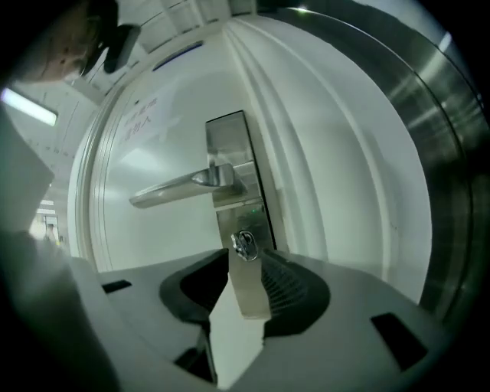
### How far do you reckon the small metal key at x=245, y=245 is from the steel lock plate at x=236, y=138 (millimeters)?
147 millimeters

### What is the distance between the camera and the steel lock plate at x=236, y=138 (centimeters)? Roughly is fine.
16 centimeters

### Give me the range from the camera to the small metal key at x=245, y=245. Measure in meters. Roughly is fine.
0.13 meters

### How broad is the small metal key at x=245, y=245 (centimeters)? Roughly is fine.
3 centimeters

